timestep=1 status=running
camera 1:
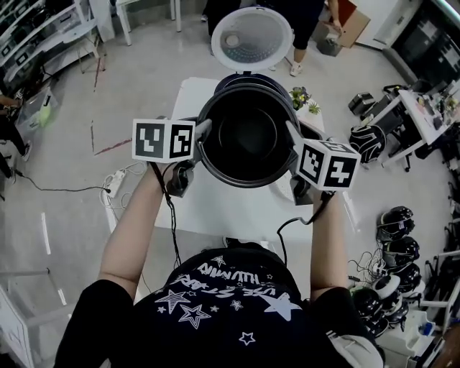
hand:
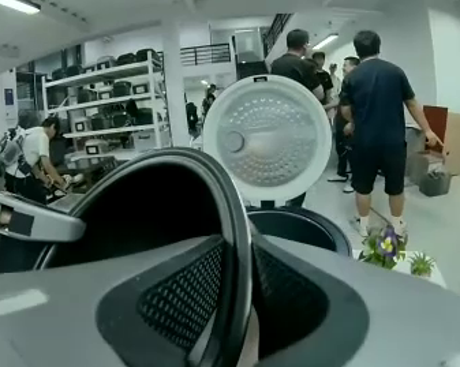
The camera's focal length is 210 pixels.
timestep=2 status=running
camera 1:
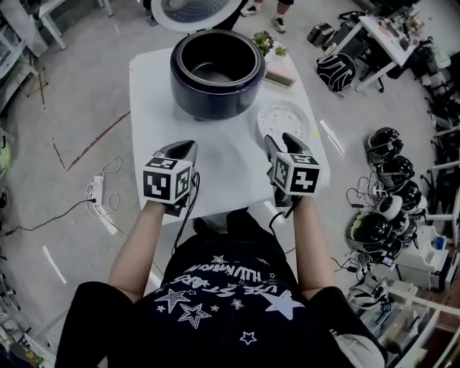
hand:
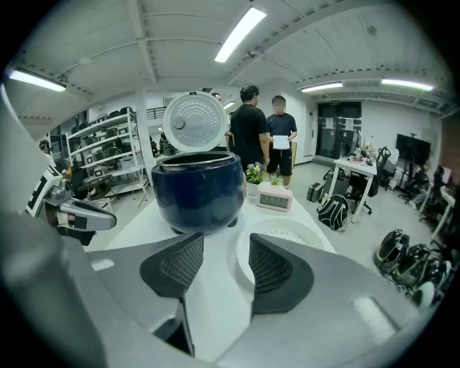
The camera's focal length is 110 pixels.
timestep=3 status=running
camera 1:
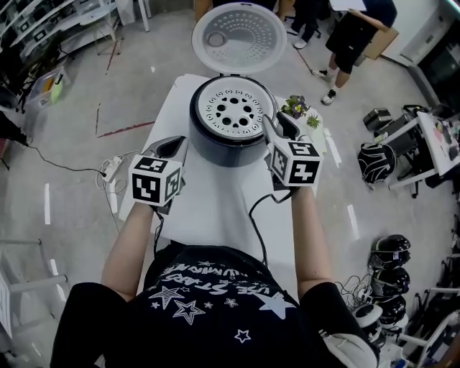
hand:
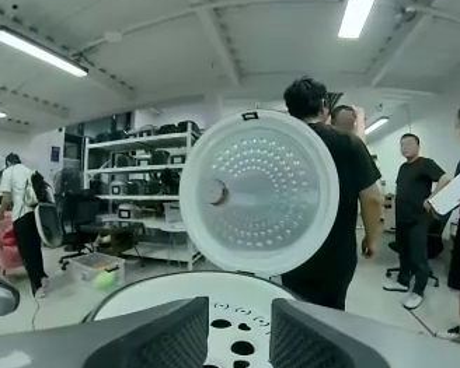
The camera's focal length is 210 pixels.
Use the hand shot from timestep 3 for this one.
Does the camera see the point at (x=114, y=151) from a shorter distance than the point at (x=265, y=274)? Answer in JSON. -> {"estimate": false}
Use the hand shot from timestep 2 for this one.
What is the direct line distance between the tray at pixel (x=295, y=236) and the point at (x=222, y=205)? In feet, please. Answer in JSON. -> {"estimate_ft": 0.8}
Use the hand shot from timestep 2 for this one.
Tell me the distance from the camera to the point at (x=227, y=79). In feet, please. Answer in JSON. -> {"estimate_ft": 8.1}
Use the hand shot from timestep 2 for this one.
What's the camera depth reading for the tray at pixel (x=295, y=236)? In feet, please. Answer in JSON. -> {"estimate_ft": 0.9}
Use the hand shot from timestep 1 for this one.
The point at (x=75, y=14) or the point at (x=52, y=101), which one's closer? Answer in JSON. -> {"estimate": "point at (x=75, y=14)"}
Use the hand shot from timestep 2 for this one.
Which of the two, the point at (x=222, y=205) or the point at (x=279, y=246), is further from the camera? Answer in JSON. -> {"estimate": "point at (x=222, y=205)"}
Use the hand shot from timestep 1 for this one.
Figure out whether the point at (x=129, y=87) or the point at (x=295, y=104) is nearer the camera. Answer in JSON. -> {"estimate": "point at (x=295, y=104)"}
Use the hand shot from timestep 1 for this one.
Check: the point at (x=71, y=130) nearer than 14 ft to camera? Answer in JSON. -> {"estimate": true}
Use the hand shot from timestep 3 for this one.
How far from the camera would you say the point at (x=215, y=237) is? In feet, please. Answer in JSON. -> {"estimate_ft": 1.2}
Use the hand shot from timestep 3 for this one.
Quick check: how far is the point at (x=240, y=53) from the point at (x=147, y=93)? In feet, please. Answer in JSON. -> {"estimate_ft": 5.9}
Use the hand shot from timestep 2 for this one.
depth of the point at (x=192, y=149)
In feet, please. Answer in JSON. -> {"estimate_ft": 1.5}
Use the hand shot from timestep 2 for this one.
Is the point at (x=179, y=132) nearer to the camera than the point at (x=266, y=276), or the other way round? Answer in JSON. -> {"estimate": "point at (x=266, y=276)"}
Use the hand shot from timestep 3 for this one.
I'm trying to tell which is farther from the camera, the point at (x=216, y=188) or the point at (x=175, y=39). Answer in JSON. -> {"estimate": "point at (x=175, y=39)"}
